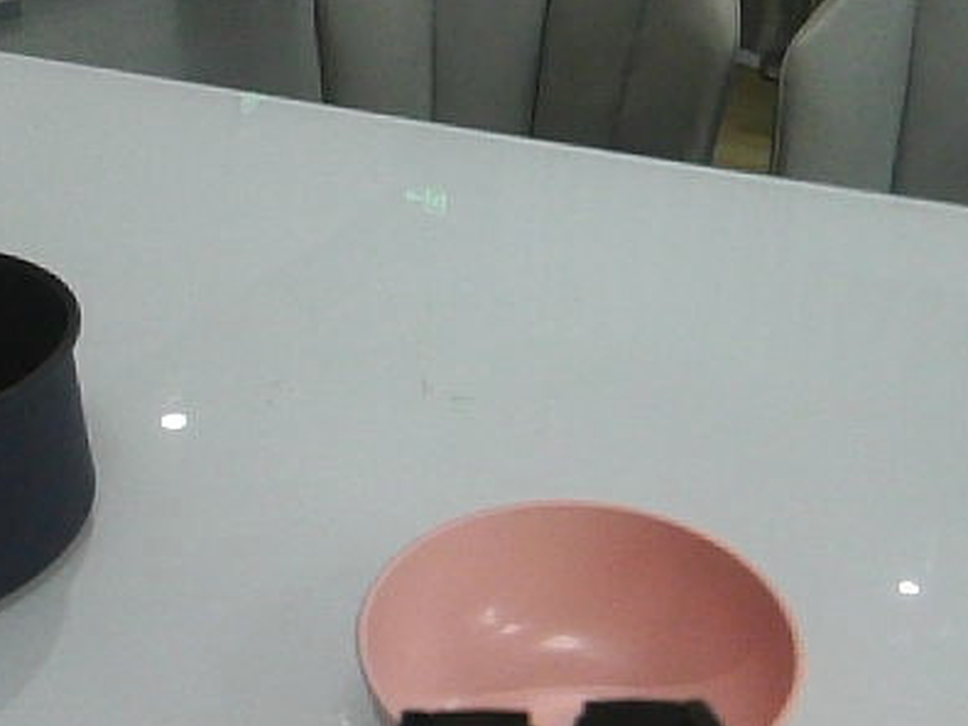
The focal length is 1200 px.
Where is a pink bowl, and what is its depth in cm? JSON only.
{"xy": [542, 609], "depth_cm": 41.3}
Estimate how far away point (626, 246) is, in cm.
76.6
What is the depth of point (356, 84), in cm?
136.5
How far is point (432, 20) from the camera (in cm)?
137.0
